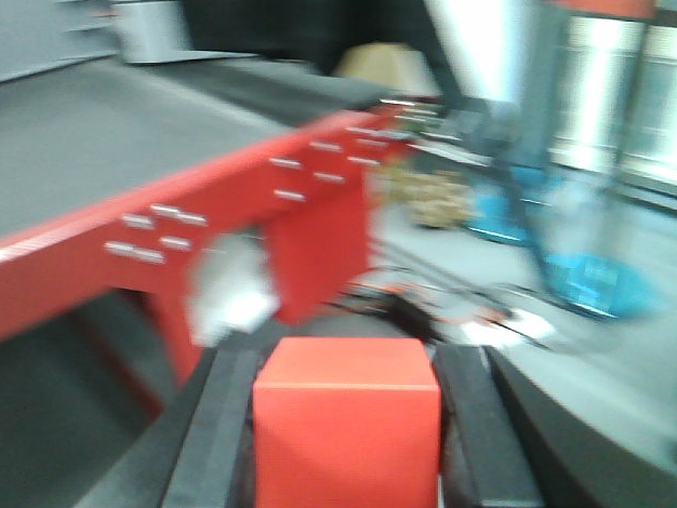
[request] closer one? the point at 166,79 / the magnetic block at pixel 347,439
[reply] The magnetic block at pixel 347,439
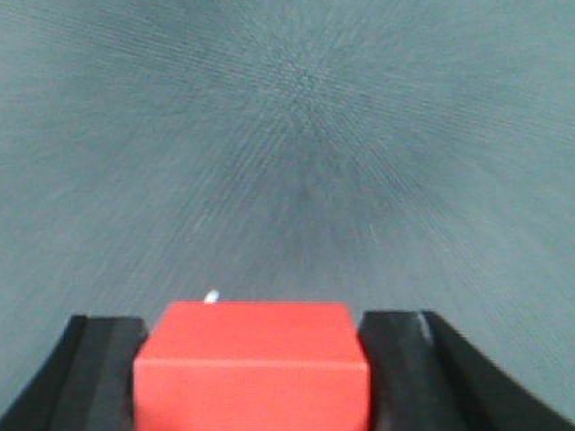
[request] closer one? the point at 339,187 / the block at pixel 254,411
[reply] The block at pixel 254,411
